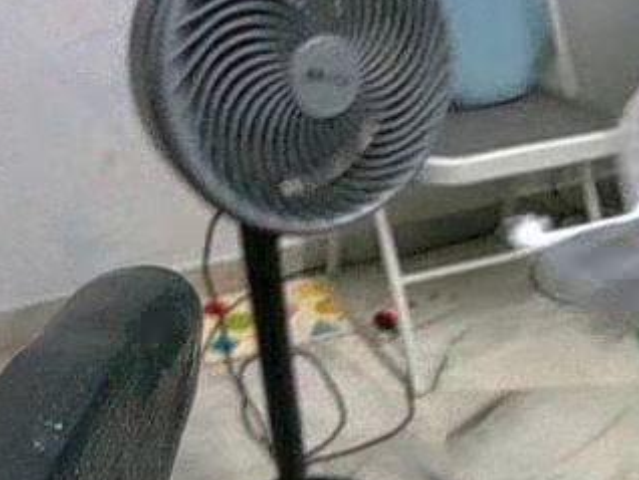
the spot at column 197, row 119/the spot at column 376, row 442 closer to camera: the spot at column 197, row 119
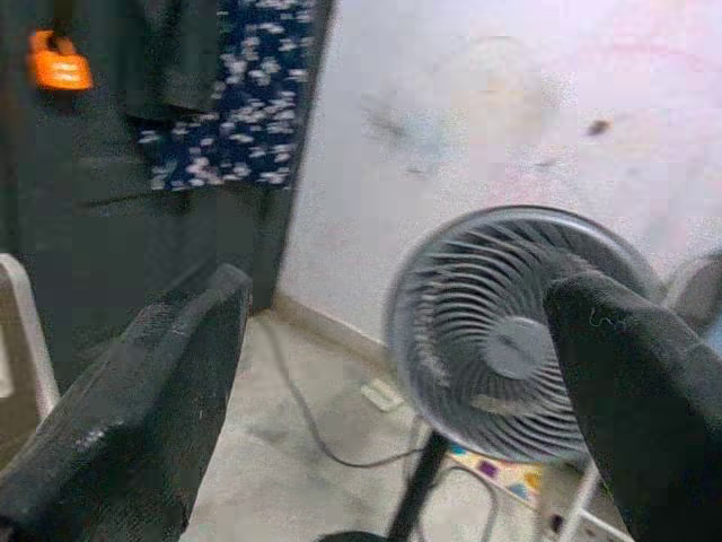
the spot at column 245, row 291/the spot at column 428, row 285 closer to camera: the spot at column 245, row 291
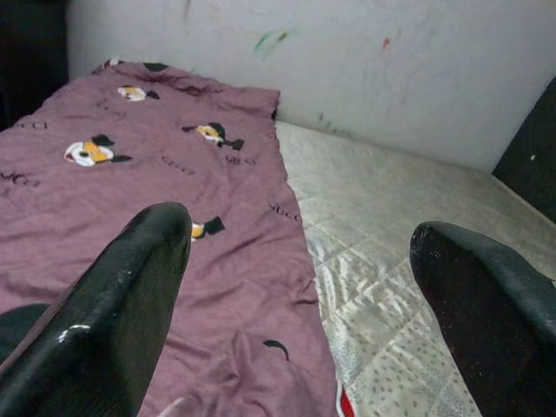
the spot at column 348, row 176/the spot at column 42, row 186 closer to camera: the spot at column 42, row 186
